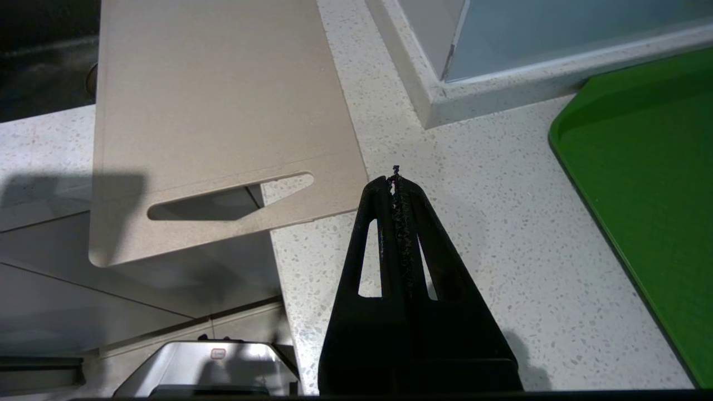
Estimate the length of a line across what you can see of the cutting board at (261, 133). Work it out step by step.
Actual size ≈ 24.2 cm
Endpoints: (94, 133), (355, 133)
Size in pixels = 355 - 94 = 261 px
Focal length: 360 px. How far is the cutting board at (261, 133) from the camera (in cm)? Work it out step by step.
Distance = focal length · actual size / size in pixels = 360 · 24.2 / 261 = 33.4 cm
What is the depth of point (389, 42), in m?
0.380
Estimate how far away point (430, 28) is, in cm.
31.3
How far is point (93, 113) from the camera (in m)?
0.378
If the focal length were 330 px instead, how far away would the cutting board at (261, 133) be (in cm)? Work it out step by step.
Distance = focal length · actual size / size in pixels = 330 · 24.2 / 261 = 30.6 cm
